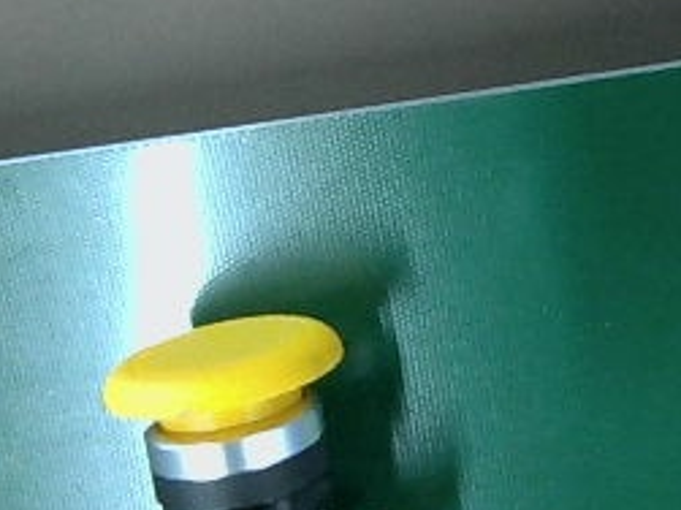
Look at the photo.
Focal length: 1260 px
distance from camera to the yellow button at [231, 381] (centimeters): 20.4
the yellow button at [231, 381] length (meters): 0.038
